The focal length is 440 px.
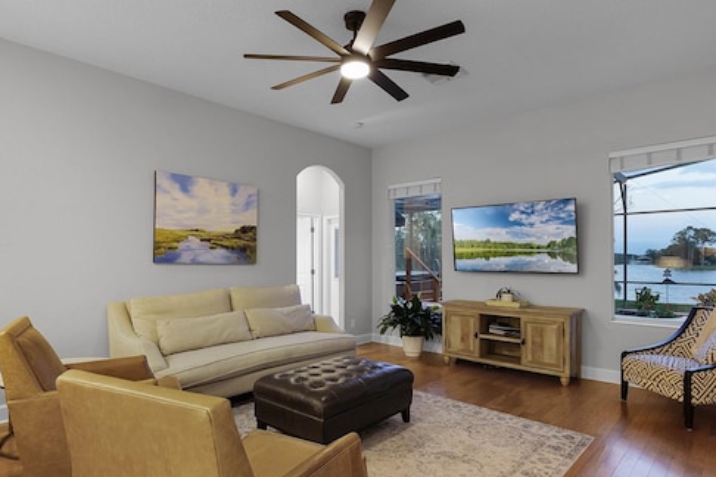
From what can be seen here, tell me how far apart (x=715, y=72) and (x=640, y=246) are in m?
1.65

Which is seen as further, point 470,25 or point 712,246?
point 712,246

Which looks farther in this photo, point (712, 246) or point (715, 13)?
point (712, 246)

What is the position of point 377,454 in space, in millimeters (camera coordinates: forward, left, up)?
(2745, -121, -1364)

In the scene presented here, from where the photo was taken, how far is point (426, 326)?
18.1 feet

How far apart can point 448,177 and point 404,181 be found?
69 centimetres

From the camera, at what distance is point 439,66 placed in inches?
114

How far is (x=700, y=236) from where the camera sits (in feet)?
14.4

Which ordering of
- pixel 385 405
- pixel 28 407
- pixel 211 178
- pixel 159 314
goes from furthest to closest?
pixel 211 178, pixel 159 314, pixel 385 405, pixel 28 407

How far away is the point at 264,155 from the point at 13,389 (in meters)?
3.65

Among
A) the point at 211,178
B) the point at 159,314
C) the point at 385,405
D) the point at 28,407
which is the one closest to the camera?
the point at 28,407

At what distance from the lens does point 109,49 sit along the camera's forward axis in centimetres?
343

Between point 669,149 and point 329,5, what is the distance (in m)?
3.47

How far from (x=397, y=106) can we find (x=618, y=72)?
6.63ft

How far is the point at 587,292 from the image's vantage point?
4.72 meters

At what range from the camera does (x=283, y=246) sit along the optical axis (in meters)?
5.29

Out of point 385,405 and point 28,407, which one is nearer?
point 28,407

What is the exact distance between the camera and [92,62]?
12.0ft

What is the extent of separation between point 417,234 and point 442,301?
107cm

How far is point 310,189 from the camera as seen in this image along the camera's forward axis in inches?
295

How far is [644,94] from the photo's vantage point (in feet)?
14.6

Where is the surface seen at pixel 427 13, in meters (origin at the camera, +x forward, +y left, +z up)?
(3.05, -0.46, 1.50)

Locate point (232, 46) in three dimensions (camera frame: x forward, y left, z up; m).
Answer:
(3.44, 0.99, 1.49)
